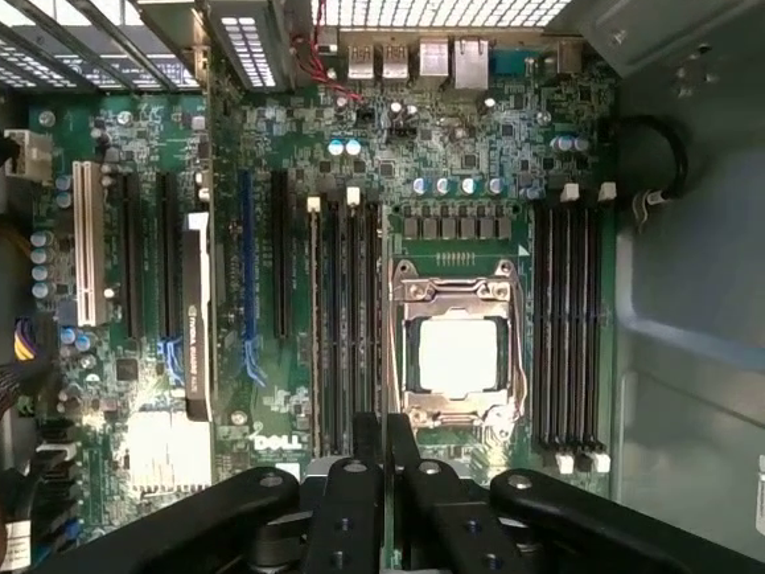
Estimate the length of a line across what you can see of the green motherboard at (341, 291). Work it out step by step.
True size ≈ 32.0 cm
Opposite edges: (37, 305), (613, 280)
Size in pixels = sqrt((613 - 37)^2 + (305 - 280)^2) = 577 px
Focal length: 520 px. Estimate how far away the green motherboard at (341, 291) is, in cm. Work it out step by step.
Distance from the camera = focal length * true size / size in pixels = 520 * 32.0 / 577 = 28.8 cm
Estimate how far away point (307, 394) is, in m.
0.291
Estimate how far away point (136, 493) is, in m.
0.288
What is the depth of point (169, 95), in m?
0.281
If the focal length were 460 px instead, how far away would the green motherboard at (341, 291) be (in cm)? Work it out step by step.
Distance from the camera = focal length * true size / size in pixels = 460 * 32.0 / 577 = 25.5 cm
